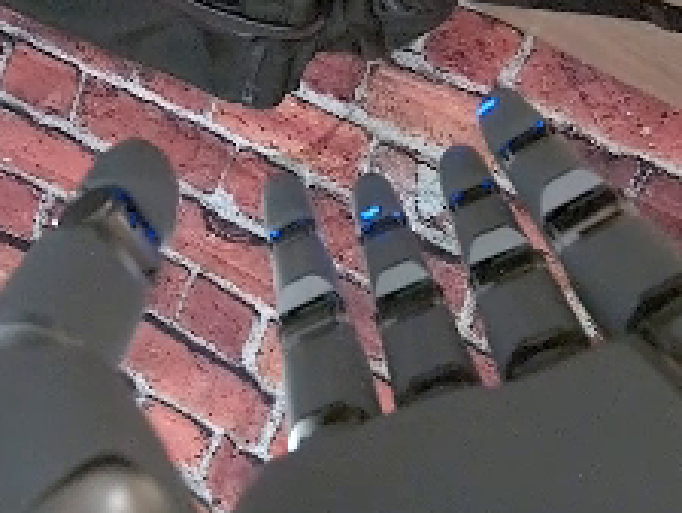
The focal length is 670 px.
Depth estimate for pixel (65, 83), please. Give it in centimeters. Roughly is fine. 76 cm
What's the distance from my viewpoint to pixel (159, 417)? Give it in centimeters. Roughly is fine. 75 cm
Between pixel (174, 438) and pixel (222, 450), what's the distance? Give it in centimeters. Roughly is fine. 6 cm
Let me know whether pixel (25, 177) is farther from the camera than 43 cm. Yes
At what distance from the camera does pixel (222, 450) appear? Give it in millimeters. 734 mm
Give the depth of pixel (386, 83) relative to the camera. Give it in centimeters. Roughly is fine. 68 cm
